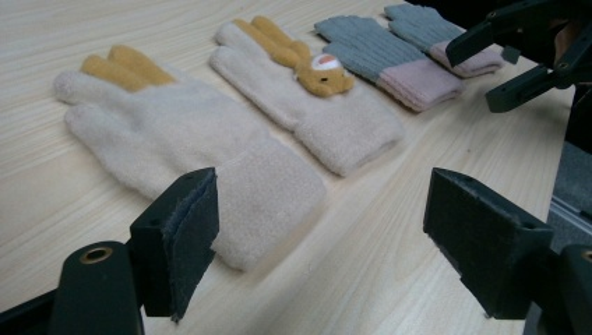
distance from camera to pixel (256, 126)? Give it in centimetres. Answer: approx. 20.0 cm
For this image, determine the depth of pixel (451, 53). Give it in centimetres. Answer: approx. 27.8 cm
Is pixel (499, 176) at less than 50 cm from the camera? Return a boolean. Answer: true
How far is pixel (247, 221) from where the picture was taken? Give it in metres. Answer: approx. 0.158 m
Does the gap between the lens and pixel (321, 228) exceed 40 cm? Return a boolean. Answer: false
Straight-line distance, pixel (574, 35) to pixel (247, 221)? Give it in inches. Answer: approx. 11.3 in
